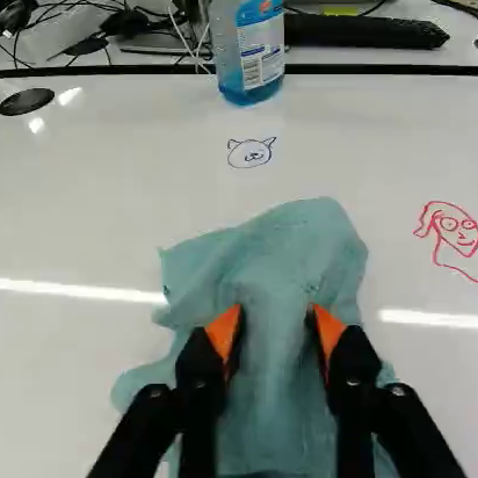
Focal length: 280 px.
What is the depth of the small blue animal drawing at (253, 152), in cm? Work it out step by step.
Actual size ~ 5.3 cm
Endpoints: (228, 154), (270, 152)
Size in the image = sqrt((270 - 228)**2 + (154 - 152)**2) = 42 px
Distance = focal length * actual size / size in the image = 280 * 5.3 / 42 = 35.3 cm
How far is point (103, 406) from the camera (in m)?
0.19
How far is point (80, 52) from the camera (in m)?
0.54
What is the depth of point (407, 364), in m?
0.20
